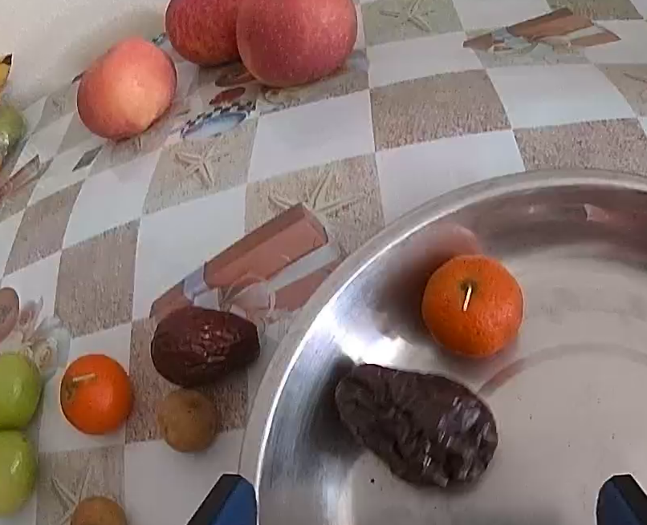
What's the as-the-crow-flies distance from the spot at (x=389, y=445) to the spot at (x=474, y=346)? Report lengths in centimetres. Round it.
4 centimetres

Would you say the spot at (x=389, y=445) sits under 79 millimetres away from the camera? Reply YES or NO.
NO

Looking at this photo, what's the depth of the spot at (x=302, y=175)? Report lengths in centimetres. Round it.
24 centimetres

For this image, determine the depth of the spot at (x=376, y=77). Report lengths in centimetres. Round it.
27 centimetres

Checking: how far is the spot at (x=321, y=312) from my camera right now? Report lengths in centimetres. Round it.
16 centimetres

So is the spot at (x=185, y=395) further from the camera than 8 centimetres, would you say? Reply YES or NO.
YES

